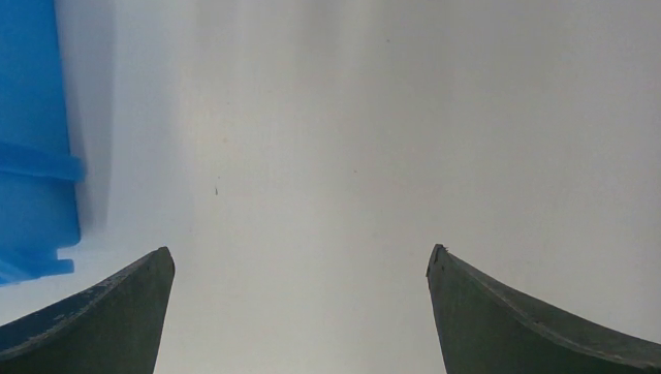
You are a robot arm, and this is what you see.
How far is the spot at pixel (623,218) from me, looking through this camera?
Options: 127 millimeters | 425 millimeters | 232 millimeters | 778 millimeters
232 millimeters
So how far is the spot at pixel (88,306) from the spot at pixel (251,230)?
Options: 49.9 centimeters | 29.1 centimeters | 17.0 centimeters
17.0 centimeters
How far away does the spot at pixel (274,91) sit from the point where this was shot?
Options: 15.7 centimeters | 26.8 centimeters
26.8 centimeters
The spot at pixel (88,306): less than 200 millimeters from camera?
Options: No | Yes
Yes
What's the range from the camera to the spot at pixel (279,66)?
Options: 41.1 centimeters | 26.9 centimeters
26.9 centimeters
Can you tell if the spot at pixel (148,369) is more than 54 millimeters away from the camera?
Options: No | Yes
Yes
